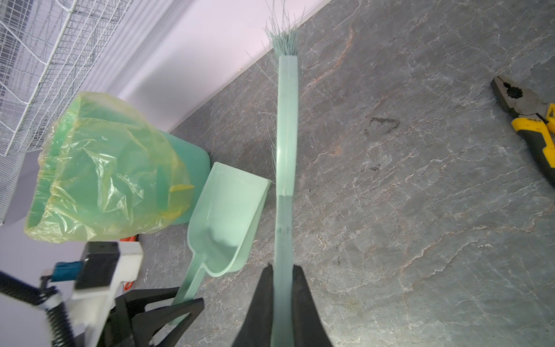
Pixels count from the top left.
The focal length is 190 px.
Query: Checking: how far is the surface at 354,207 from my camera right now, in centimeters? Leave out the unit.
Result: 29.6
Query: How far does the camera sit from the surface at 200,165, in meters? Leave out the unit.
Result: 0.476
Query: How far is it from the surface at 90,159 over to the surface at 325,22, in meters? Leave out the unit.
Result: 0.474
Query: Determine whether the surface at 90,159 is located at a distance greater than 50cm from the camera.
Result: no
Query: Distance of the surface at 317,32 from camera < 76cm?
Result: yes
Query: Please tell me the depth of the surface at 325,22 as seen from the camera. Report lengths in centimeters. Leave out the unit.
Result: 40.5
